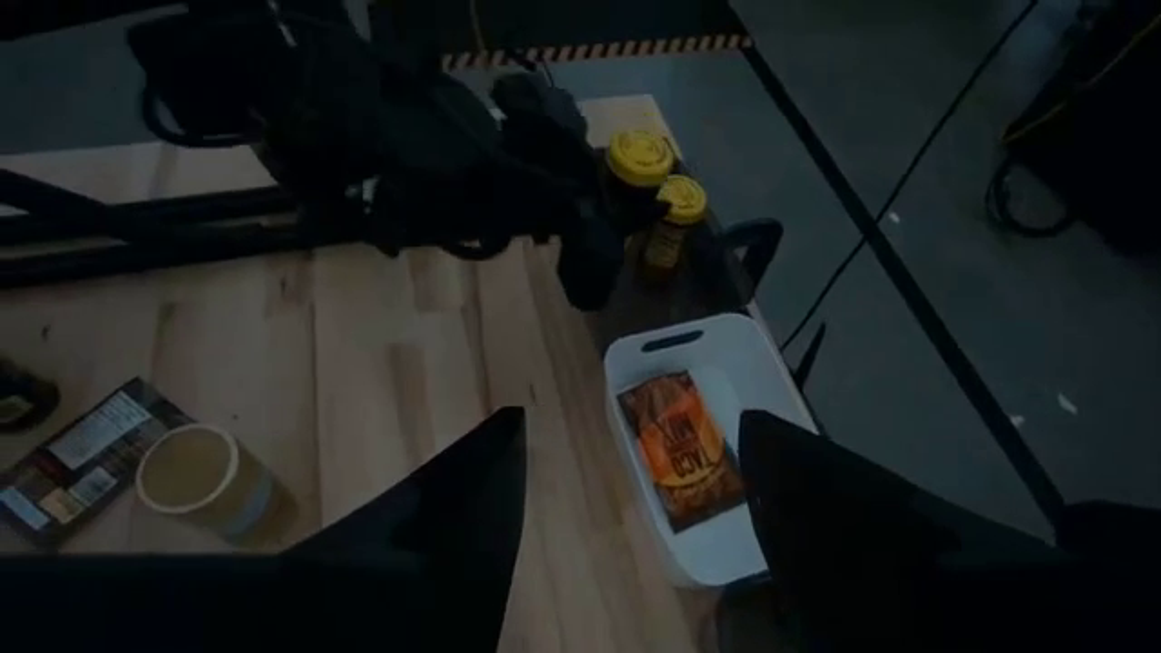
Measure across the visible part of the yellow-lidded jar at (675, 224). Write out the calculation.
True span ~ 10.3 cm
Endpoints: (662, 279), (688, 177)
Span in the image = sqrt((688 - 662)**2 + (279 - 177)**2) = 105 px
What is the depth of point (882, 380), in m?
1.63
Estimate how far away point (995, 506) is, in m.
1.46
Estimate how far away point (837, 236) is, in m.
1.92
